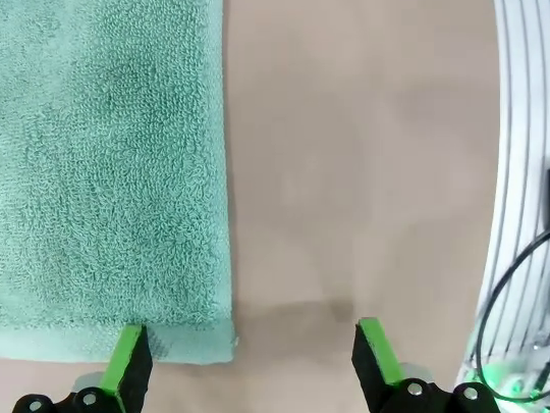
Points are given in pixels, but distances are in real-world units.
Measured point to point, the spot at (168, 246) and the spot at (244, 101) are 0.06 m apart.
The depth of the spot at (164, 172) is 0.13 m.
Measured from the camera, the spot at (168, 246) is 0.14 m away.
